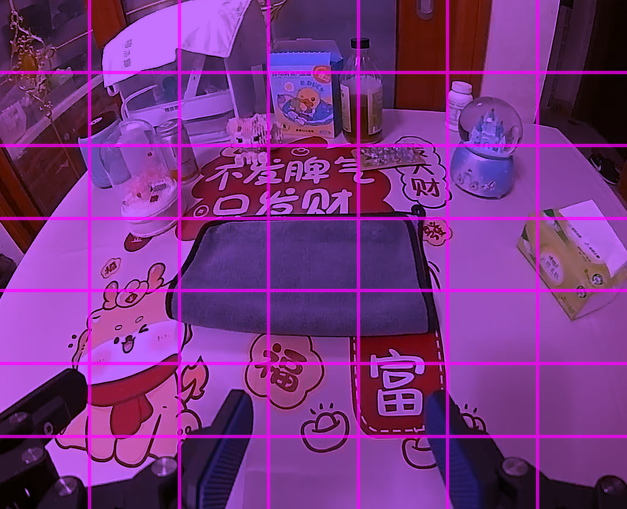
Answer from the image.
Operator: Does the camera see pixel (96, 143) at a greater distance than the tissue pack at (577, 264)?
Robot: yes
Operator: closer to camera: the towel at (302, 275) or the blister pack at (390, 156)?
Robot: the towel
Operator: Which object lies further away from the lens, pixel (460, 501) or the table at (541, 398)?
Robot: the table at (541, 398)
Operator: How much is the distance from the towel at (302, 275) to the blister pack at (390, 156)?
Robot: around 29.8 centimeters
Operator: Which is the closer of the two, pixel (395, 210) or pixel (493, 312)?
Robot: pixel (493, 312)
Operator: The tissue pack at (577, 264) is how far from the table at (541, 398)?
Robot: around 15.8 centimeters
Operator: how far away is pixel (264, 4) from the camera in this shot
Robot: around 61.8 centimeters
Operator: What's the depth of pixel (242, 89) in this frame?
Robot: around 66.0 centimeters
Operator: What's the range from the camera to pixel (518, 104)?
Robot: around 70.0 centimeters
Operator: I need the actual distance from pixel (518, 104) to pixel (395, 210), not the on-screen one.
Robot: around 51.8 centimeters
